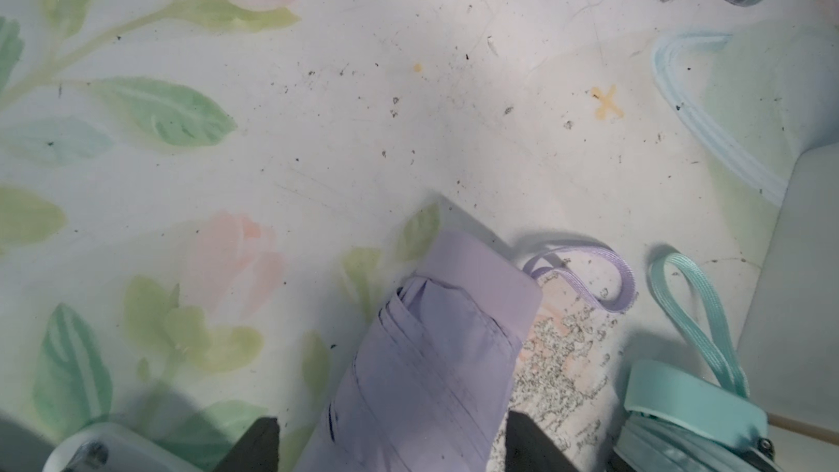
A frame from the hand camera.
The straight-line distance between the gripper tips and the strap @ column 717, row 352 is seven inches.
